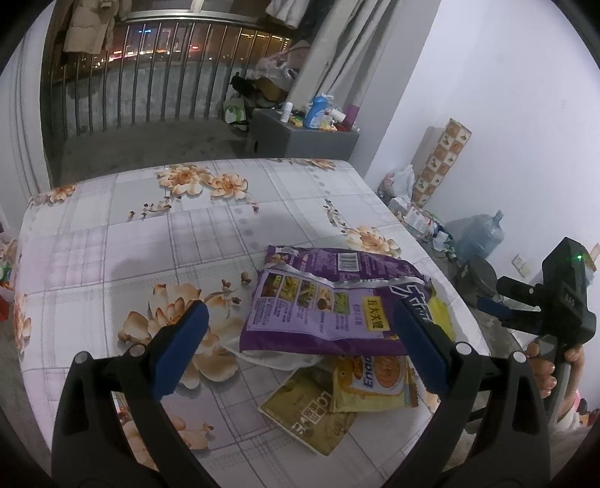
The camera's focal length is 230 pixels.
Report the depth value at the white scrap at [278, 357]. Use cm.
21.1

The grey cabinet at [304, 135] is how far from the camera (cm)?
103.5

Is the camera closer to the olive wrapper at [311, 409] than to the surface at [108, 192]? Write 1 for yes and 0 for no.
1

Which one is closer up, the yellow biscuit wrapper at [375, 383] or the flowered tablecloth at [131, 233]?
yellow biscuit wrapper

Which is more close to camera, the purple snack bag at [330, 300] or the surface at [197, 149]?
purple snack bag at [330, 300]

